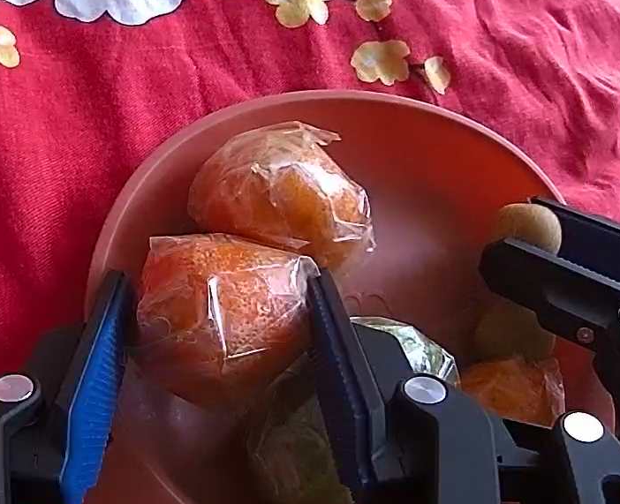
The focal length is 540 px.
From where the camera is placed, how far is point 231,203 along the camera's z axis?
12.1cm

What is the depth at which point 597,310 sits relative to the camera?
0.131m

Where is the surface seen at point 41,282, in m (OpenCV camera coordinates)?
(-0.064, 0.009, 0.120)

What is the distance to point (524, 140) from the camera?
205mm

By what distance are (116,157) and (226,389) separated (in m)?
0.074

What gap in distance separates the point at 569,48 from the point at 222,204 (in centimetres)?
21.1

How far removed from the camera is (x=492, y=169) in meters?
0.172

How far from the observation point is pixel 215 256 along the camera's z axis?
0.107 meters

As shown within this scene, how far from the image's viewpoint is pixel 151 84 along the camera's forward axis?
15.3 centimetres

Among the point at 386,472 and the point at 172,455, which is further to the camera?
the point at 172,455

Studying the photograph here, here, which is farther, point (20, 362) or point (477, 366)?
point (477, 366)

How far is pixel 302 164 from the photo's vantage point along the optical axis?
12.4 cm

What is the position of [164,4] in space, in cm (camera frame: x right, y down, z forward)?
(-4.8, -8.3, 16.5)

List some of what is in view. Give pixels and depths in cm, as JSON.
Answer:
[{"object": "small brown round fruit", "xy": [525, 222], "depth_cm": 15.1}, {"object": "plastic-wrapped orange", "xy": [225, 327], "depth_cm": 10.1}, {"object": "orange-pink bowl", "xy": [402, 103], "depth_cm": 16.1}]

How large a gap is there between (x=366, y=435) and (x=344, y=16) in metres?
0.161

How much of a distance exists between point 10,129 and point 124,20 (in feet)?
0.182

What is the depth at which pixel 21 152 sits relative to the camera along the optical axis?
0.127 m

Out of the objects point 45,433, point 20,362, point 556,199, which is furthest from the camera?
point 556,199
